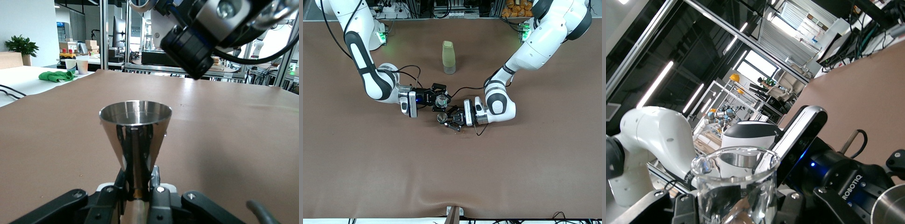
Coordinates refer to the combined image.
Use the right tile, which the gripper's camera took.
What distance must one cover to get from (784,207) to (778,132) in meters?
0.122

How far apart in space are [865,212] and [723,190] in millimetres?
131

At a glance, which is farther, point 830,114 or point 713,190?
point 830,114

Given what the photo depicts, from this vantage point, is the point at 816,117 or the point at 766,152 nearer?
the point at 766,152

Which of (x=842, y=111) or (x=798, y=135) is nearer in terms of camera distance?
(x=798, y=135)

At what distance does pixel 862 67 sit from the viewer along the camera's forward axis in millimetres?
678

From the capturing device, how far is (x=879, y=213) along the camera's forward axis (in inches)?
4.01

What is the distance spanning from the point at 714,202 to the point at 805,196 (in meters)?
0.056

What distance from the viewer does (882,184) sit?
0.151m

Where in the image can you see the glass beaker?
[736,186]

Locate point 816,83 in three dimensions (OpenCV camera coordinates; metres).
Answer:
(0.374, -0.185, 1.135)

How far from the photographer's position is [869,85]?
0.558 meters

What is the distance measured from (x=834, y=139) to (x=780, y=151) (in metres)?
0.426

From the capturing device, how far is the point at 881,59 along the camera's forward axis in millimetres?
591

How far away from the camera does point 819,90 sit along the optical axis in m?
0.986

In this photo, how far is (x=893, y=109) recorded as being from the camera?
0.404 m

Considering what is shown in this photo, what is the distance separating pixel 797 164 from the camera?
201mm

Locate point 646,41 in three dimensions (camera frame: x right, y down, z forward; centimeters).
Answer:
(-79.3, -51.0, 128.3)
